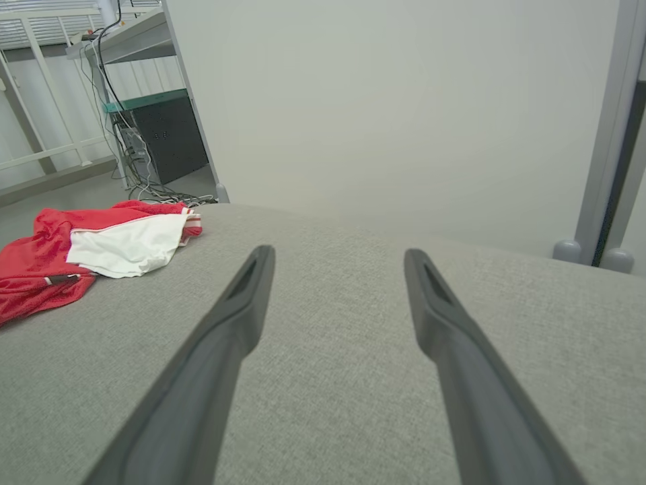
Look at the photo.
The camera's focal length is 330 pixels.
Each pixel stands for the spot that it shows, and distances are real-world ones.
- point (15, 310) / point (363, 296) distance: 0.34 metres
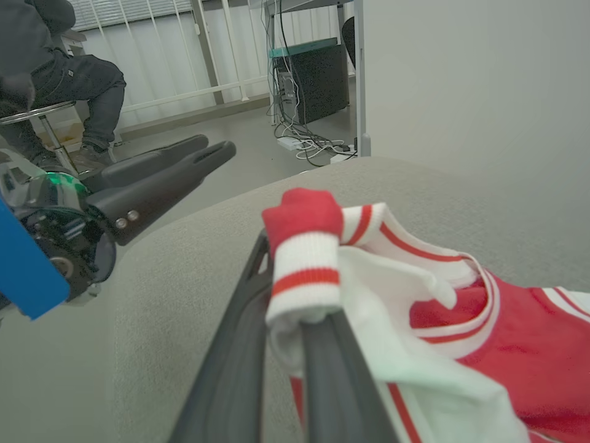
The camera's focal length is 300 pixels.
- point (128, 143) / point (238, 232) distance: 2.65 metres
